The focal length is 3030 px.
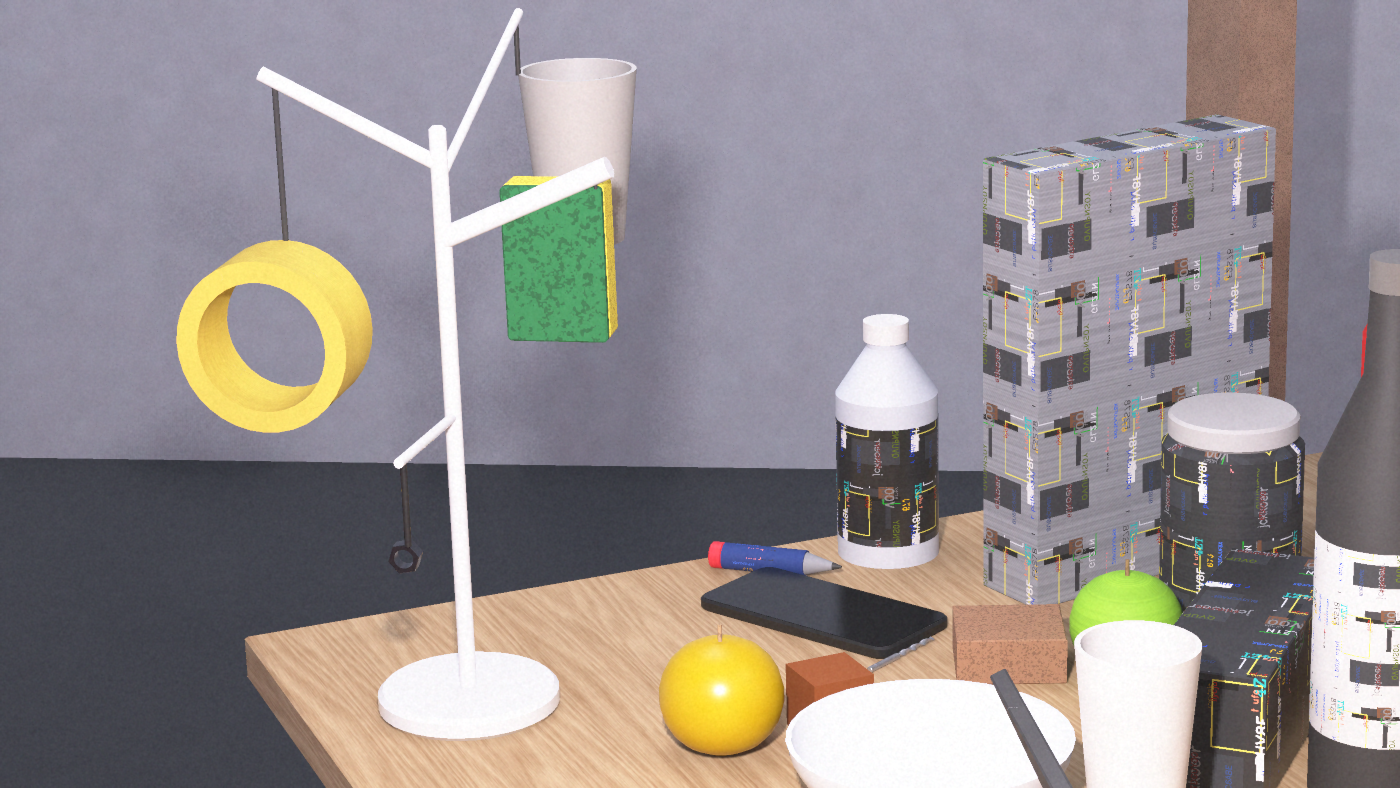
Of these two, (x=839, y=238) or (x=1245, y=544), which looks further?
(x=839, y=238)

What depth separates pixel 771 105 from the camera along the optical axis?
14.622ft

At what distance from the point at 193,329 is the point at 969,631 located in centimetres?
49.4

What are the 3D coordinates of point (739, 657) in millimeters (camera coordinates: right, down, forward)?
(22, 148, 1703)

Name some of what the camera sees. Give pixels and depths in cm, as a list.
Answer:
- jar [1228, 485]: 181.2 cm

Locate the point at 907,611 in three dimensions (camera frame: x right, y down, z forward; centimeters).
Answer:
(13.1, 13.7, 190.7)

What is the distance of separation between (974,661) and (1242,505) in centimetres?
18.6

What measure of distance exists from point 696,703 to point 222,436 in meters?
3.125

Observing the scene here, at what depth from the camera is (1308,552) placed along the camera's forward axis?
200.9 cm

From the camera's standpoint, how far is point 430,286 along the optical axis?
15.123 ft

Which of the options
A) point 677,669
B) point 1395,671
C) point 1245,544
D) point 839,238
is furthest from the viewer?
point 839,238

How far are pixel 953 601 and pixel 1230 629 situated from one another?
0.293m

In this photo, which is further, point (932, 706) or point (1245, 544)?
point (1245, 544)

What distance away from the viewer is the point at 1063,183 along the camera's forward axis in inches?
72.89

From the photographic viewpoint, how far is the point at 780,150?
447.6 centimetres

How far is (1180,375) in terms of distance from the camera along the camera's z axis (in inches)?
76.57

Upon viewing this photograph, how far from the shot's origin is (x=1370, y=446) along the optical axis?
157.5 cm

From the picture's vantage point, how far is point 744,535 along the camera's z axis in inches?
171.15
